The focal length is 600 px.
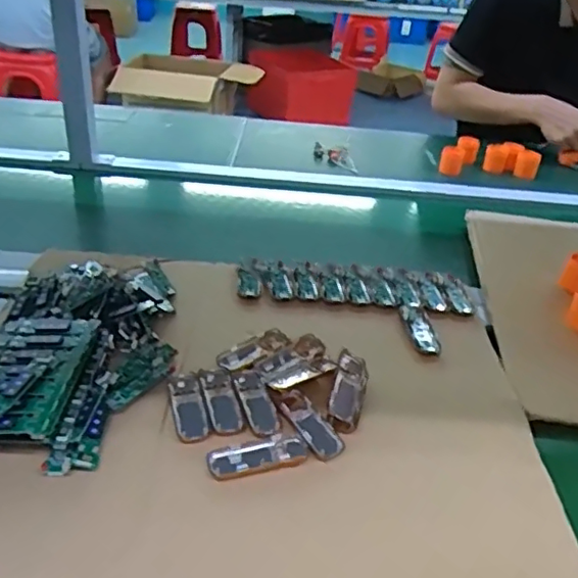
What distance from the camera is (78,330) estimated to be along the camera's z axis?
58.7cm

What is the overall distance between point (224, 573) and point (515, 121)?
3.537 feet

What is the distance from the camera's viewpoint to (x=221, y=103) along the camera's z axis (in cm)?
259.8

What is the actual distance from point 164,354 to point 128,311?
0.213 ft

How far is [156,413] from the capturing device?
53.9 centimetres

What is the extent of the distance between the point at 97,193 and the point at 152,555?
29.91 inches

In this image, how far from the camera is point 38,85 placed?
8.037 ft

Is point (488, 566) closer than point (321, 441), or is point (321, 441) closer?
point (488, 566)

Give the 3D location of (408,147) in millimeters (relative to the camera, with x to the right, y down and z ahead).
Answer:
(260, -307, 1313)

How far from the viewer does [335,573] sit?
0.418 metres

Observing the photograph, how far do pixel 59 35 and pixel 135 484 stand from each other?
73.0 centimetres

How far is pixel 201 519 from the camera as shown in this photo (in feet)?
1.490

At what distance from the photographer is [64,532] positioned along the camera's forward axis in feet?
1.421

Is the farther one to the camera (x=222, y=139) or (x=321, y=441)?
(x=222, y=139)

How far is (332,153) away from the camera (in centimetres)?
110.1

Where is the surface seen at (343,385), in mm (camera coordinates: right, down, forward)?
(51, 89, 560)

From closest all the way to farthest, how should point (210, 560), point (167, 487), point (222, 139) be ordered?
1. point (210, 560)
2. point (167, 487)
3. point (222, 139)

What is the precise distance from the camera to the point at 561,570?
0.437 meters

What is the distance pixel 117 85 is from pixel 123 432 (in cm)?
213.3

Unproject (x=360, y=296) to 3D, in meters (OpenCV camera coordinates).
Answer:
(0.085, 0.009, 0.711)

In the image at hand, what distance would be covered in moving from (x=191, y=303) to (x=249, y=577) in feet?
1.103

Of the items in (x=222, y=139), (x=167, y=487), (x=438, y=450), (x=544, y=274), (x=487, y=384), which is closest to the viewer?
(x=167, y=487)

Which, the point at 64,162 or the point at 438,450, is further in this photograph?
the point at 64,162
